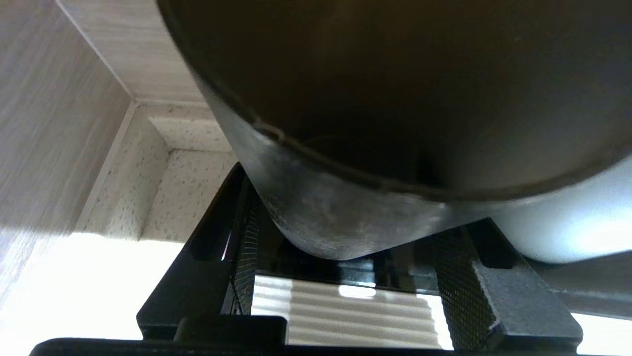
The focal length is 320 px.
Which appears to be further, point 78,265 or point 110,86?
point 110,86

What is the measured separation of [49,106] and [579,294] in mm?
288

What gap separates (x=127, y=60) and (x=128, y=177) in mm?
78

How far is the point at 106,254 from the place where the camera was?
0.203m

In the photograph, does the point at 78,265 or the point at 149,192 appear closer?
the point at 78,265

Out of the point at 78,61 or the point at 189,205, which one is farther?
the point at 189,205

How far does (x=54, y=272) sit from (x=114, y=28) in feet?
0.479

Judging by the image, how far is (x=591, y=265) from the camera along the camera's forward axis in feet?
0.510

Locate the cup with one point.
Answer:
[345,208]

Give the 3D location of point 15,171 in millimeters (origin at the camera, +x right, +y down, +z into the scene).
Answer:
(-151, -5, 159)

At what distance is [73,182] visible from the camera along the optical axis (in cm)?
19.2

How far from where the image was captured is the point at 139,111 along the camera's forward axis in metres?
0.237

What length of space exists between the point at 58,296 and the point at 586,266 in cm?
28.1

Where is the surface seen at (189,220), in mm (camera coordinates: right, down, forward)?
(-96, 29, 243)

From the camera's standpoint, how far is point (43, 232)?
17.5 cm

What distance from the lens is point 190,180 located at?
0.847 feet

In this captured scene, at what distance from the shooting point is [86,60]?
0.195 meters

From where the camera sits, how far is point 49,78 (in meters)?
0.172
